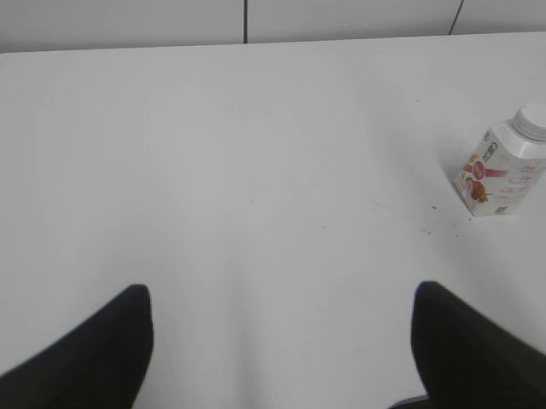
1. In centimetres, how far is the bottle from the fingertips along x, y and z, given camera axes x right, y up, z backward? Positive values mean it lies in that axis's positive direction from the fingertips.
(20.5, 5.0, -26.9)
